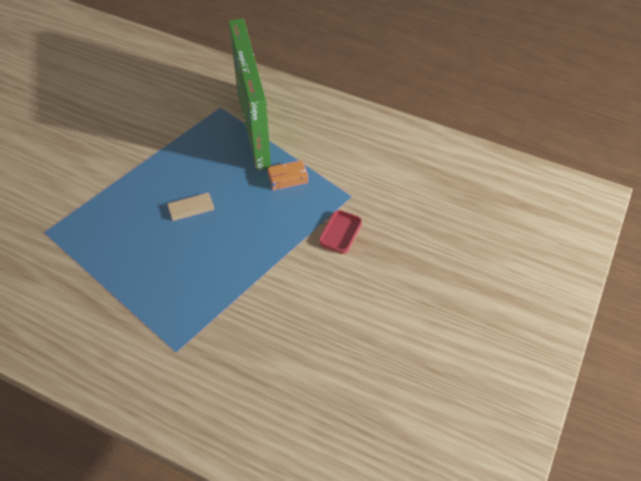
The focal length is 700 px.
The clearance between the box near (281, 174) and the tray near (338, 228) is 8.2 cm.
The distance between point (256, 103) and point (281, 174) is 14.1 cm.
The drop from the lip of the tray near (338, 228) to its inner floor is 0.9 cm.
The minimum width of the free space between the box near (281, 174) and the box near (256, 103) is 1.3 cm.
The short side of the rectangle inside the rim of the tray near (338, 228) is 4.4 cm.
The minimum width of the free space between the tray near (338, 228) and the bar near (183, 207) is 18.6 cm.
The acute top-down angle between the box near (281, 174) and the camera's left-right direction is 16°.
